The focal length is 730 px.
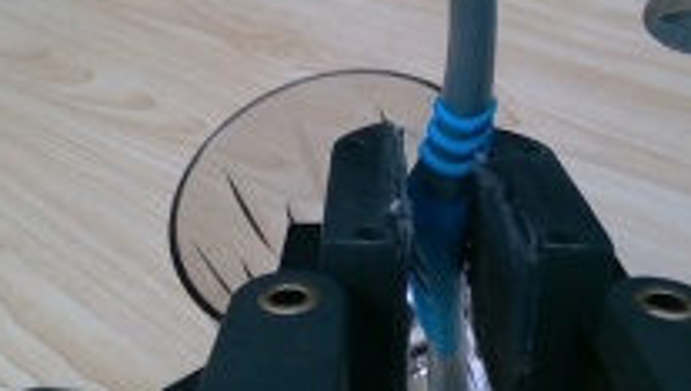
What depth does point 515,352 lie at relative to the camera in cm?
8.0

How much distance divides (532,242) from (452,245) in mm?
24

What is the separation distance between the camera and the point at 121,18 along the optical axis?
40.5 centimetres

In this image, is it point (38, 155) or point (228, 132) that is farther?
point (38, 155)

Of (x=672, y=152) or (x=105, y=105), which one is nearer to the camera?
(x=672, y=152)

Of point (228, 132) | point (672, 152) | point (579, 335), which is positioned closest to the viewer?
point (579, 335)

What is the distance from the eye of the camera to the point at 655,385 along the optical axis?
6.1 centimetres

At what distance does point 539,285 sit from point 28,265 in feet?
0.921

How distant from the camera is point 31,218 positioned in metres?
0.326

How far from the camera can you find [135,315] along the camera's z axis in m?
0.282

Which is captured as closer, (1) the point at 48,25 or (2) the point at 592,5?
(2) the point at 592,5

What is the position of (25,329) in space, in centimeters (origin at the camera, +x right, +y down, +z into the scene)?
(-12.5, 5.2, 29.1)

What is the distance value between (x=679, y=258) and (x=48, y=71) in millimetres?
321

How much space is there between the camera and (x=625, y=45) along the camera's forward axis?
308mm

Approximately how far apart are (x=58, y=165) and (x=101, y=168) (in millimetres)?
25

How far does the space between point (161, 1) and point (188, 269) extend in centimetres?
28.0

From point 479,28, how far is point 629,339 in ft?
0.127

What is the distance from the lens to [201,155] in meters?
0.181

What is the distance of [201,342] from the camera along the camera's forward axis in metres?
0.268

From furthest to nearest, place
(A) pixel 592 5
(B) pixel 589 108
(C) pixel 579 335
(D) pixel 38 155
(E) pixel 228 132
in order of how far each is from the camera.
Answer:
(D) pixel 38 155 > (A) pixel 592 5 > (B) pixel 589 108 > (E) pixel 228 132 > (C) pixel 579 335

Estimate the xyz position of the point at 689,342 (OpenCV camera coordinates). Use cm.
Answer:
(3.1, 1.3, 6.5)

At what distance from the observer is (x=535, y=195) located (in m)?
0.086

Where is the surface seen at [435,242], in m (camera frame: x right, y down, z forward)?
(0.013, 0.006, 0.101)
